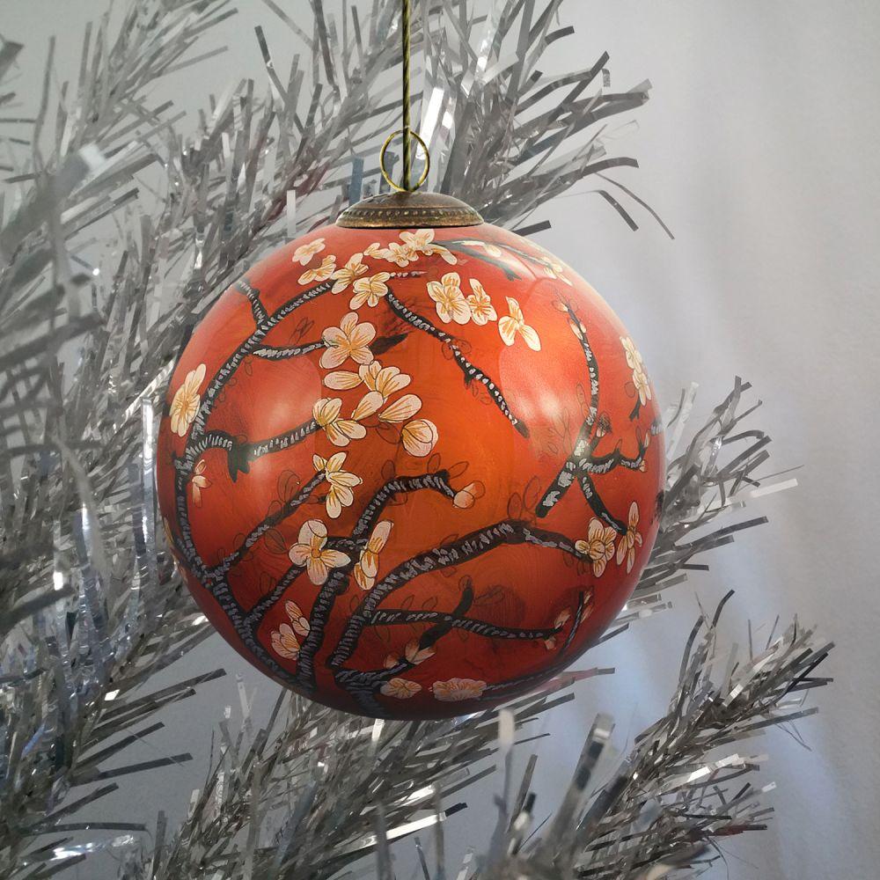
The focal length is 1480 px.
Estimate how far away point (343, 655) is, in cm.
22.2
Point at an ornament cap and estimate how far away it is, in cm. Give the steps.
Pixel: (408, 211)
Endpoints: (340, 215), (475, 211)
Span in the image = √((475 - 340)² + (215 - 211)²) = 135 px
Real span ≈ 2.2 cm
Distance from the camera = focal length × real span / span in the image = 1480 × 2.2 / 135 = 24.1 cm
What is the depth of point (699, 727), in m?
0.325
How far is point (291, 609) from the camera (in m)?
0.220
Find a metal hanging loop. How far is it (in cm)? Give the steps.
Pixel: (406, 151)
Endpoints: (402, 128), (407, 192)
Span in the image = √((407 - 402)² + (192 - 128)²) = 64 px
Real span ≈ 1.1 cm
Distance from the camera = focal length × real span / span in the image = 1480 × 1.1 / 64 = 25.4 cm
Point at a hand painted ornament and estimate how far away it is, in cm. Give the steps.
Pixel: (411, 461)
Endpoints: (407, 194), (414, 715)
Span in the image = √((414 - 407)² + (715 - 194)²) = 521 px
Real span ≈ 7.7 cm
Distance from the camera = focal length × real span / span in the image = 1480 × 7.7 / 521 = 21.9 cm
